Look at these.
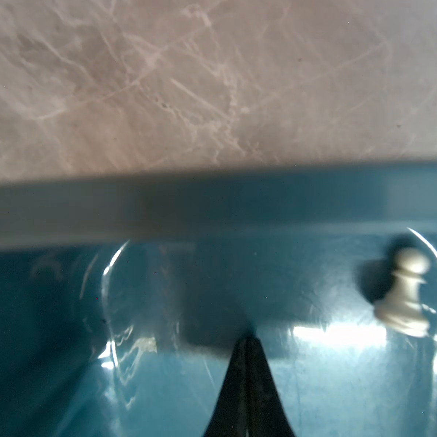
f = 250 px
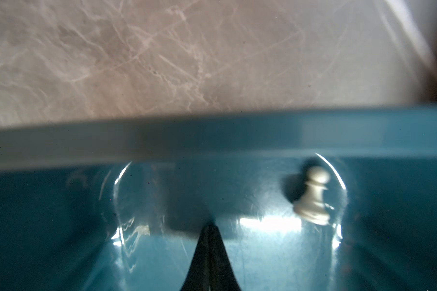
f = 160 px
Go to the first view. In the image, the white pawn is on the right.
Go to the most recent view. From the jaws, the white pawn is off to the right as seen in the photo.
